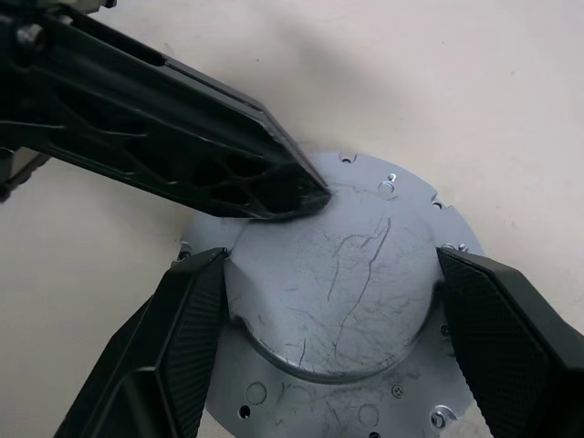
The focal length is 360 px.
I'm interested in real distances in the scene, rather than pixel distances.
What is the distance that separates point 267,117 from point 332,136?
81 mm

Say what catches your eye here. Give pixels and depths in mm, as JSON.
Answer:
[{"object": "lid", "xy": [338, 292], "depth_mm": 89}]

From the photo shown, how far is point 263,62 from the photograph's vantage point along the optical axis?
180mm

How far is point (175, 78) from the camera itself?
0.069 m

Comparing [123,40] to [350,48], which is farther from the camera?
[350,48]

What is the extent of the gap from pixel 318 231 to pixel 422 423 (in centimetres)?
5.1

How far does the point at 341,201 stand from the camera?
0.102 meters

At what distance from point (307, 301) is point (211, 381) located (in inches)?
1.16

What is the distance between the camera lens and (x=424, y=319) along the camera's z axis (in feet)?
0.286

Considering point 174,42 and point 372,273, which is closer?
point 372,273

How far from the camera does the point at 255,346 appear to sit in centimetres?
8.5

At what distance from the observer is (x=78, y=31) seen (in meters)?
0.064

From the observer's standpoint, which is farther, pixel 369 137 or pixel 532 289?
pixel 369 137

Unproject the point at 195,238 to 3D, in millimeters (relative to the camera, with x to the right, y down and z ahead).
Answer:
(-26, 6, 102)

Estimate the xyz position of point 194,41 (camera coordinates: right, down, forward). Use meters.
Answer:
(-0.048, -0.091, 0.184)

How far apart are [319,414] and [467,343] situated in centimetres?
3.7

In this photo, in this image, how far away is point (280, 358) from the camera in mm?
82

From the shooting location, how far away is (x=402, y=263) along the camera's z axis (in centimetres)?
9.3
